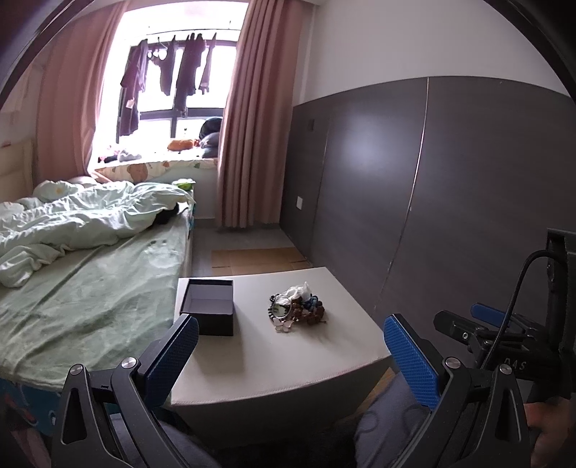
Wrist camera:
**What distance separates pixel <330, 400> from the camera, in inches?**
Around 14.7 in.

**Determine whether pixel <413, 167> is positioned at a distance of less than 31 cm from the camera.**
No.

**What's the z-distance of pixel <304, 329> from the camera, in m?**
Around 0.442 m.

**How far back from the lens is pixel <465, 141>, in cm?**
Around 46.2 cm.

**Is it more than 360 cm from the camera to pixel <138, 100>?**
No.

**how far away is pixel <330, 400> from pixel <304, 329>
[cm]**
Around 16.7 cm.

